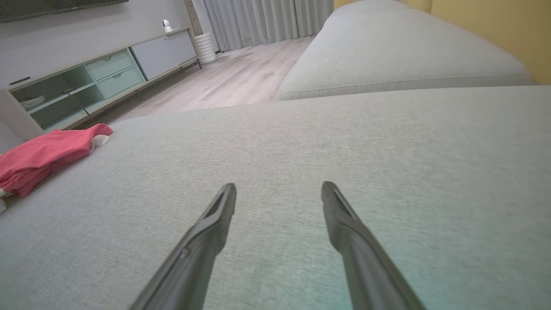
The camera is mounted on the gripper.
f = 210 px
Operator: Estimate, in the real 3D scene, the distance from the spot at pixel 60,117 to the spot at pixel 235,97.
Options: 0.69 metres | 1.34 metres
Robot: 1.34 metres
Operator: Do you think the spot at pixel 60,117 or the spot at pixel 405,207 is closer to the camera?
Options: the spot at pixel 405,207 | the spot at pixel 60,117
Robot: the spot at pixel 405,207
Operator: Let me know the depth of the spot at pixel 235,97.
Options: 0.79 metres | 1.62 metres
Robot: 1.62 metres
Operator: Is distance camera to the spot at pixel 407,193 smaller than 0.07 metres?
Options: Yes | No
Robot: No
Operator: Is the separation between the spot at pixel 264,59 and the camera under 1.6 metres?
Options: No | Yes
Robot: No
Operator: Determine whether the spot at pixel 370,299 is positioned at a distance of less than 0.1 metres from the camera.
Options: No | Yes
Robot: Yes
Operator: Depth estimate for the spot at pixel 262,78, please.
Options: 13.22 metres | 1.89 metres | 6.91 metres | 3.61 metres
Robot: 1.89 metres
